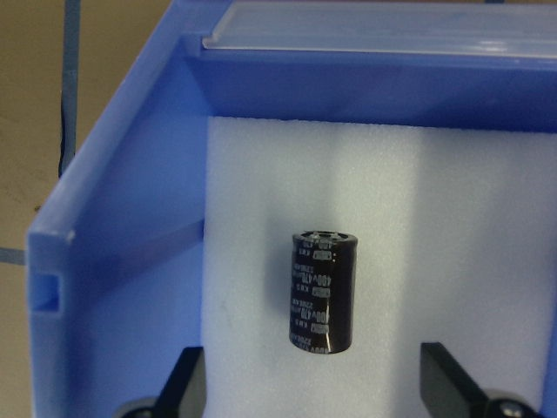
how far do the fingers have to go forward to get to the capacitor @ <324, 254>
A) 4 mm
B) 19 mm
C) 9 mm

B)

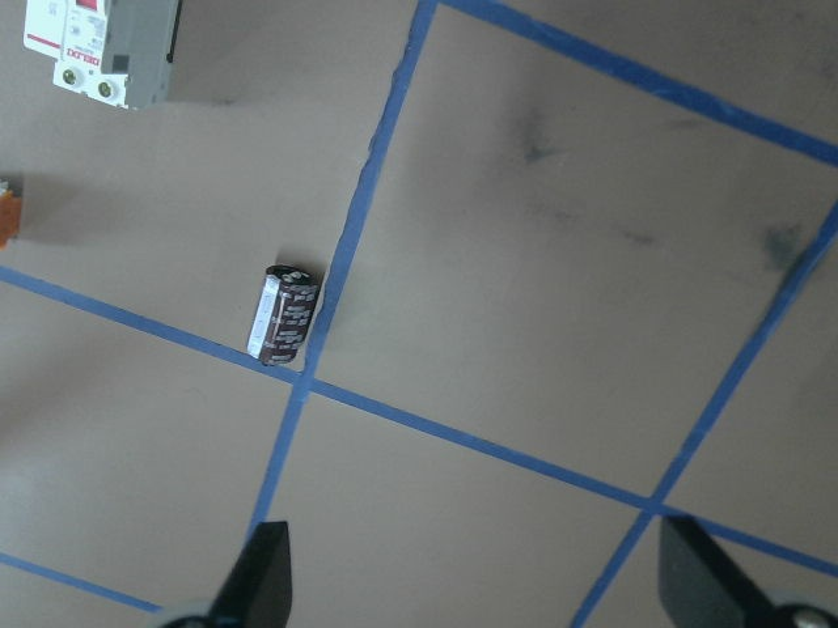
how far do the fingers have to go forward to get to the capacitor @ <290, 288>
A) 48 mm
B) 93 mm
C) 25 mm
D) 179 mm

D)

